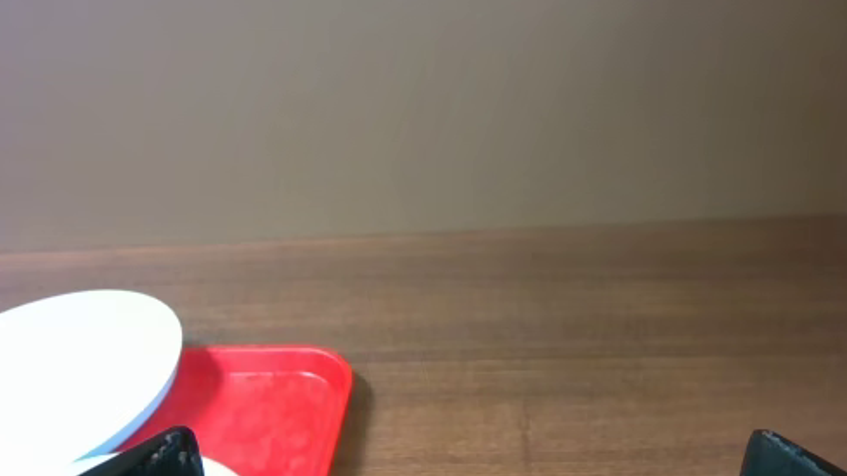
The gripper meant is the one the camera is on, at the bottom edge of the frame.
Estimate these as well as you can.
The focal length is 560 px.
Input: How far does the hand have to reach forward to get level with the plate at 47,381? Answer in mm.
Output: 237mm.
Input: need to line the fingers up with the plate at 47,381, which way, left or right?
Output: Left.
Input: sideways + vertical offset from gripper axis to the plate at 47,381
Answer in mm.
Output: Left by 294mm, down by 172mm.
